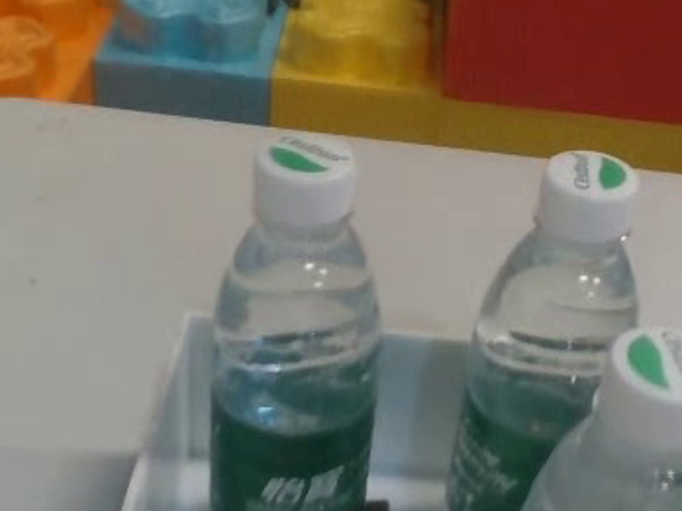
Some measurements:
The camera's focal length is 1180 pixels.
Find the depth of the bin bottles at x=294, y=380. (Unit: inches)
The depth of the bin bottles at x=294, y=380 is 15.6 in.
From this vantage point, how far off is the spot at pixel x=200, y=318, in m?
Seen from the camera, the spot at pixel x=200, y=318 lies at a depth of 0.485 m.
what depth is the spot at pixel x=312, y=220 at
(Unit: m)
The spot at pixel x=312, y=220 lies at roughly 0.376 m from the camera.
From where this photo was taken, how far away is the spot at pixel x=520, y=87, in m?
The estimated depth of the spot at pixel x=520, y=87 from the camera is 1.028 m.
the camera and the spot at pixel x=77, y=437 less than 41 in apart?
yes
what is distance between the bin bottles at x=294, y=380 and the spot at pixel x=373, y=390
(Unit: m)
Straight-line distance, the bin bottles at x=294, y=380 to the spot at pixel x=373, y=390: 0.036 m.
